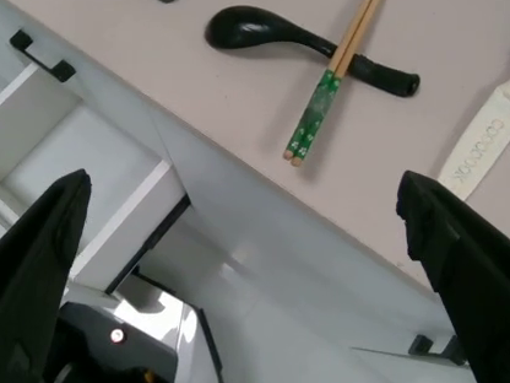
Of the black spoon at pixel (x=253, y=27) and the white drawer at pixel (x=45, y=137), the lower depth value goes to the black spoon.
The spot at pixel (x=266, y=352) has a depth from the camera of 97.8 centimetres.
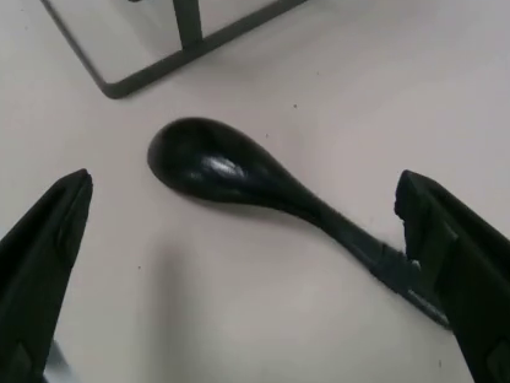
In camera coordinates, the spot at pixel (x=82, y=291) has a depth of 16.8 centimetres.
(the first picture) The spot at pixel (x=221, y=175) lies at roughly 40.0 centimetres from the camera.
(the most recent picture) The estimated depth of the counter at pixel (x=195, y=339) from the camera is 16.8 centimetres.
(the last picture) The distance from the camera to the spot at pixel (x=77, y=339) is 16.1 centimetres.
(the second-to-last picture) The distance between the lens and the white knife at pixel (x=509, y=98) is 30.3 centimetres.
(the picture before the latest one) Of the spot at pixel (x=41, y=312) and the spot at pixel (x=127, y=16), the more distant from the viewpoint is the spot at pixel (x=127, y=16).
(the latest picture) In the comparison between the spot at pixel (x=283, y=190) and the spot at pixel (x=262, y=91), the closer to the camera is the spot at pixel (x=283, y=190).
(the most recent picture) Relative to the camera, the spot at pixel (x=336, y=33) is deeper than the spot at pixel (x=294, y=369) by 6.6 centimetres.
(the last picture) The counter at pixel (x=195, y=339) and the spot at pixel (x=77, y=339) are 4.9 centimetres apart.
